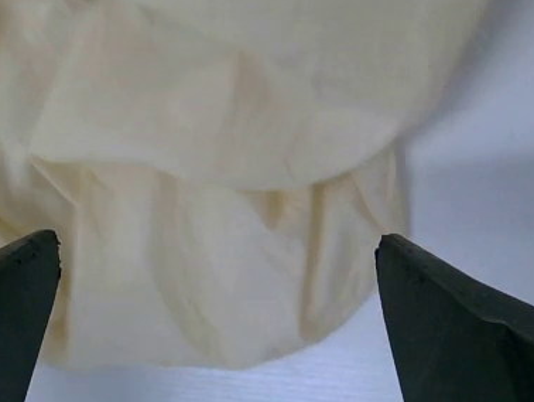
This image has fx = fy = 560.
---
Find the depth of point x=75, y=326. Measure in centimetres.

About 37.0 centimeters.

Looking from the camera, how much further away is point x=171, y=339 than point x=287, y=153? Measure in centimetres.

It's 6.3 centimeters deeper.

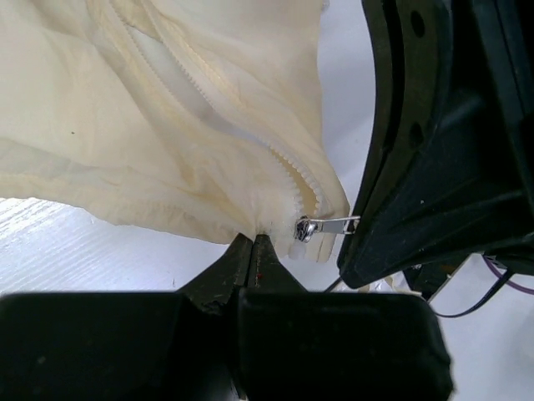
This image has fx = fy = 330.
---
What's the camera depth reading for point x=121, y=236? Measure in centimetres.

Maybe 25.9 centimeters.

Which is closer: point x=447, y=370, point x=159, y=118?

Should be point x=447, y=370.

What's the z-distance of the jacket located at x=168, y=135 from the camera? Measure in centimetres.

Depth: 23.4 centimeters.

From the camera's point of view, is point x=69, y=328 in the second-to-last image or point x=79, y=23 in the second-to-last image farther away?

Point x=69, y=328 in the second-to-last image is the more distant one.

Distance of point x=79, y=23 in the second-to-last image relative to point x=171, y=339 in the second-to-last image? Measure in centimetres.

It's about 20.2 centimeters.

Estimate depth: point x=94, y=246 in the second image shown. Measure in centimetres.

Roughly 25.0 centimeters from the viewpoint.

